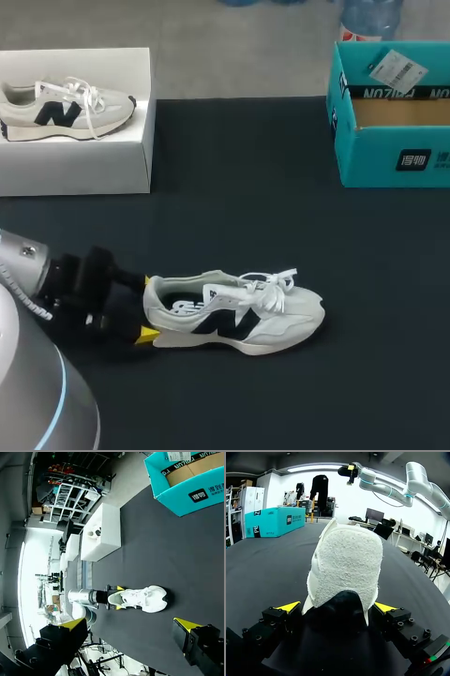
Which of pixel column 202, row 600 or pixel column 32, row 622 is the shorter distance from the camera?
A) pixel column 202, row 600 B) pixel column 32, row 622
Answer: A)
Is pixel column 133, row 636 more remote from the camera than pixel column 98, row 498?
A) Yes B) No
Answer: B)
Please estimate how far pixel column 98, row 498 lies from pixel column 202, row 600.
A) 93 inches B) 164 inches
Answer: B)
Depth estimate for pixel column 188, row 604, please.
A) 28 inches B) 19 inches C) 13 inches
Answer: C)
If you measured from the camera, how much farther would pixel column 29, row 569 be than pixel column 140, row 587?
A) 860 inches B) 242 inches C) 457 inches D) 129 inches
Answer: D)
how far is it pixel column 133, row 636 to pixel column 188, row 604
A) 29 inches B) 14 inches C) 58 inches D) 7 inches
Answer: B)
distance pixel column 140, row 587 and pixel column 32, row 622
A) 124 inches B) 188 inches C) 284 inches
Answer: B)
